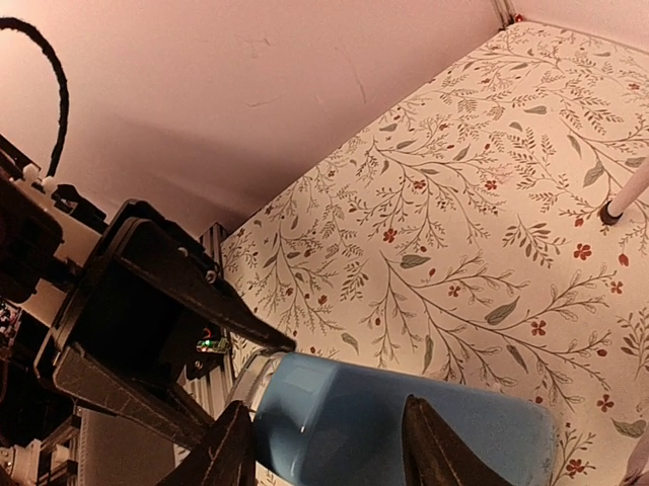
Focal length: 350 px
**Looking down the gripper's axis, how far ahead of the tips is the sheet at <442, 250>, in centimetres?**
21.4 centimetres.

**Side offset from my fingertips to the sheet at <442, 250>, in centimetres?**
Right: 10.8 centimetres.

